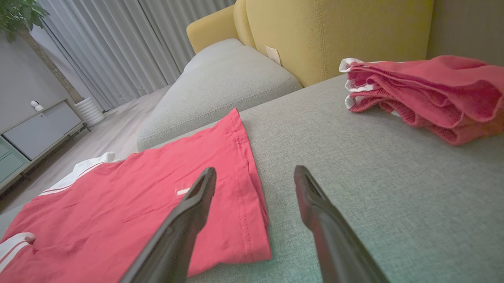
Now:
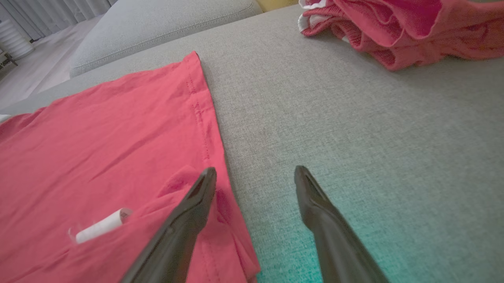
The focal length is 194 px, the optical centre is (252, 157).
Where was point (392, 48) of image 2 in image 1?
[452, 128]
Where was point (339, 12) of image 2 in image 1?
[388, 95]
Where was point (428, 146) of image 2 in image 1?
out of view
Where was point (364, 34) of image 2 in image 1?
[418, 115]
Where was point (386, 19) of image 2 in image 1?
[440, 102]
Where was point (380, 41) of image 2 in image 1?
[438, 122]
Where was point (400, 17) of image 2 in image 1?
[456, 102]
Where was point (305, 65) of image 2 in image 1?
[360, 142]
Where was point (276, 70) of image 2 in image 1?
[331, 147]
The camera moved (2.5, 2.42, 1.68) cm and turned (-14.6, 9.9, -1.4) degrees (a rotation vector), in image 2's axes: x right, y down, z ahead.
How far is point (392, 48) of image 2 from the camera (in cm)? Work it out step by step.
Match in image 1: (452, 128)
Lens distortion: too large to triangulate
Depth by eye ≈ 14.2 cm
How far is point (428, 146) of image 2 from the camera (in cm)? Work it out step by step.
Match in image 1: out of view, so can't triangulate
Depth by eye ≈ 12.0 cm
